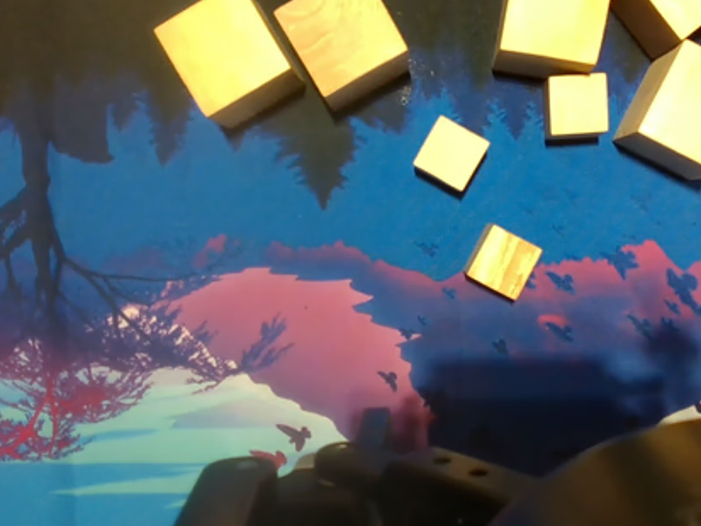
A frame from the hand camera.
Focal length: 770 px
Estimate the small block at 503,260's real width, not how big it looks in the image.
approx. 3.1 centimeters
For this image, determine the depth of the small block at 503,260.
approx. 39.7 centimeters
